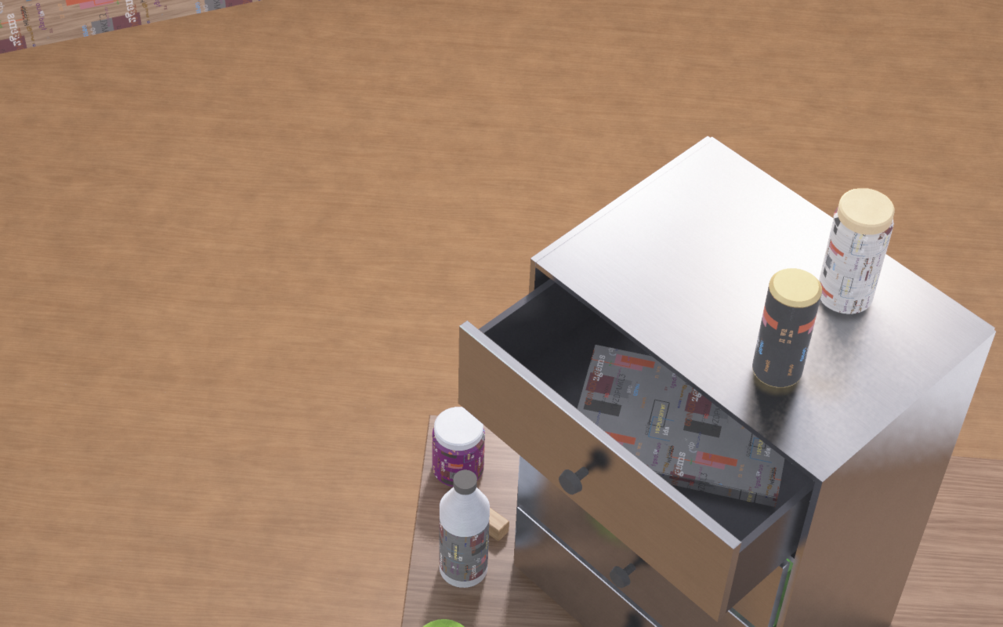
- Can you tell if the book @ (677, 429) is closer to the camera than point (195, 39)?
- Yes.
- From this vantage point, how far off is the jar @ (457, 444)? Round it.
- About 241 cm.
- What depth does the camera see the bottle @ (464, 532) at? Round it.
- About 228 cm.
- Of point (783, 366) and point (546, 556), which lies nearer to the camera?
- Point (783, 366).
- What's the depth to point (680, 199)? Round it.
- About 203 cm.
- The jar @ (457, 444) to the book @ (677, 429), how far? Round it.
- About 51 cm.
